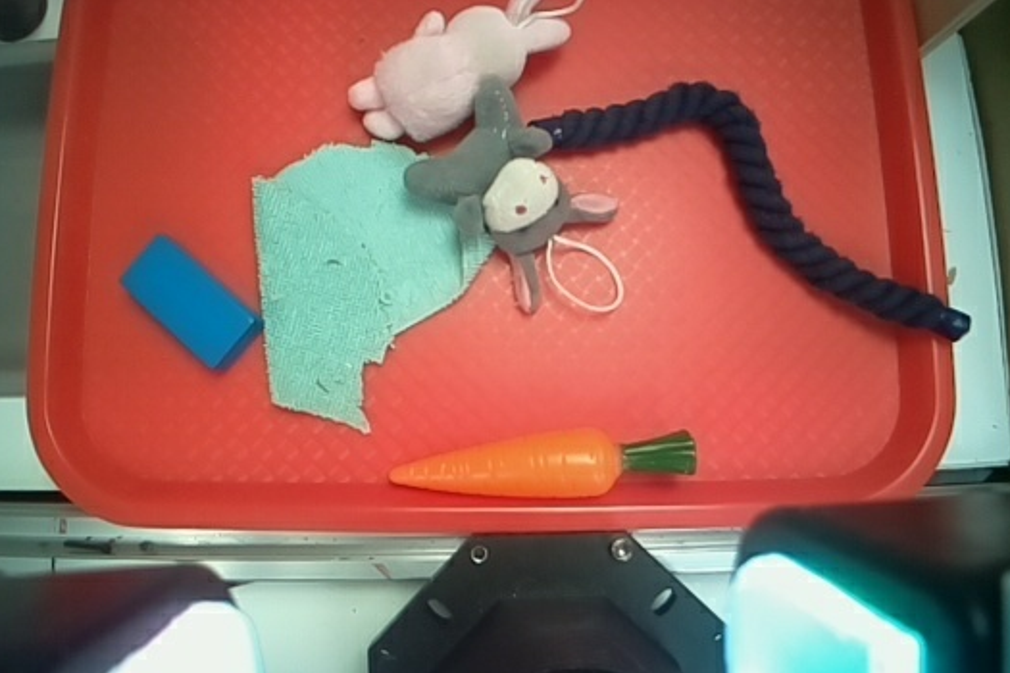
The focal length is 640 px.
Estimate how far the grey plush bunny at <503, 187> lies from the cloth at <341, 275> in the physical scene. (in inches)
approximately 3 in
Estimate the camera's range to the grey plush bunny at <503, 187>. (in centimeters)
approximately 25 cm
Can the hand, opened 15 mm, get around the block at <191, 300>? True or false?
false
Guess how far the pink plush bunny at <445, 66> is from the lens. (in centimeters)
approximately 25 cm
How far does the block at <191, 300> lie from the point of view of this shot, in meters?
approximately 0.27 m
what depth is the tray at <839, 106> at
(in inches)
approximately 12 in
